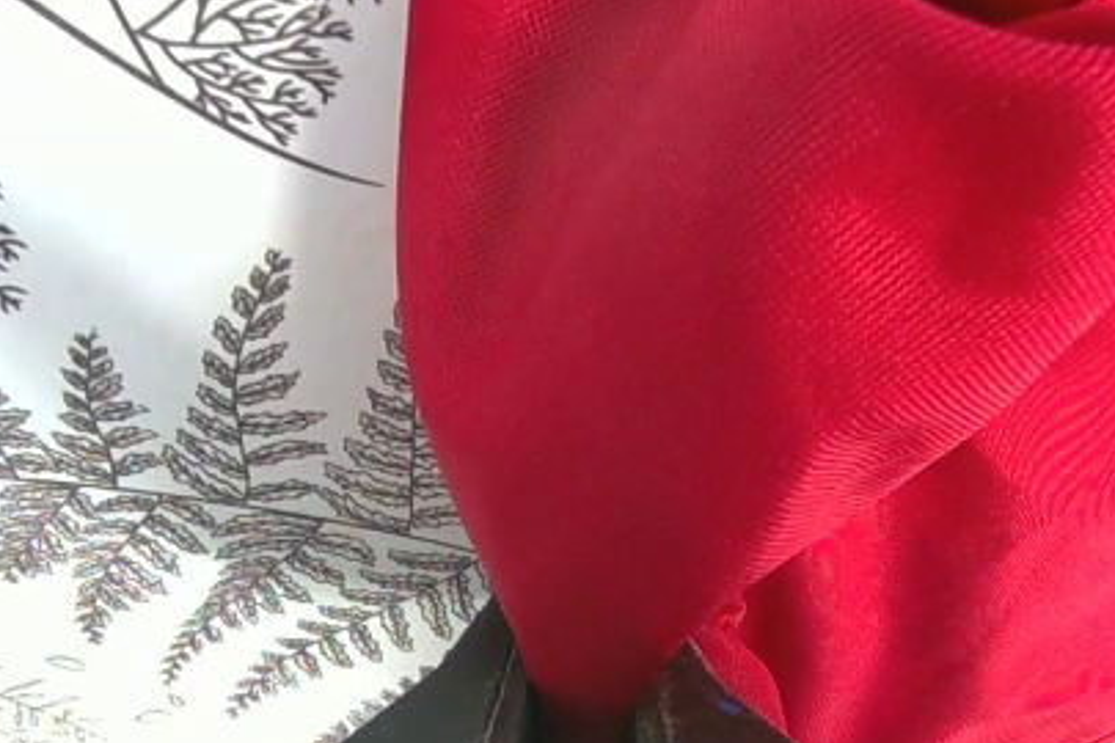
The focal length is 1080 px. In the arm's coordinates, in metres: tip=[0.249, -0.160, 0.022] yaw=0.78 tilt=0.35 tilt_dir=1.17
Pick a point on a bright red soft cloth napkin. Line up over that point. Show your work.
Bright red soft cloth napkin: at (923, 260)
Spot straight below the gripper: (570, 584)
Gap right in the image ≈ 0.030 m
Gap up in the image ≈ 0.060 m
Image right, in the arm's axes = (cos(yaw), sin(yaw)) = (cos(0.78), sin(0.78)) = (0.711, 0.703)
Image up, in the arm's axes = (-sin(yaw), cos(yaw)) = (-0.703, 0.711)
Move = gap right · image right + gap up · image up = 0.030 · (0.711, 0.703) + 0.060 · (-0.703, 0.711) = (-0.021, 0.064) m
Target = tip + move = (0.249, -0.160) + (-0.021, 0.064) = (0.228, -0.096) m
Distance to move = √((-0.021)² + 0.064²) = 0.067 m
Already lined up (within 0.02 m)? 0.067 ≥ 0.02, so no
